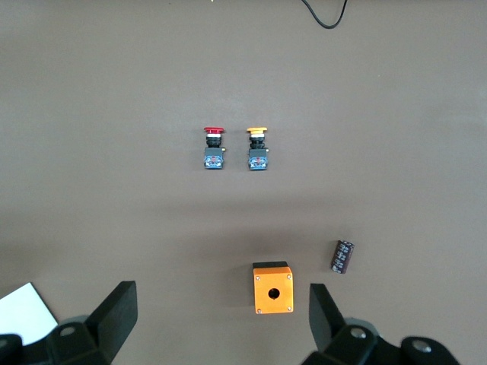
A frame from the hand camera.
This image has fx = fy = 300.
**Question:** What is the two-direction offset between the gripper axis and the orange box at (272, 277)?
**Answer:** Right: 6.5cm, down: 15.9cm.

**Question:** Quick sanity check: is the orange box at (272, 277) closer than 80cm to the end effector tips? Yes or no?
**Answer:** Yes.

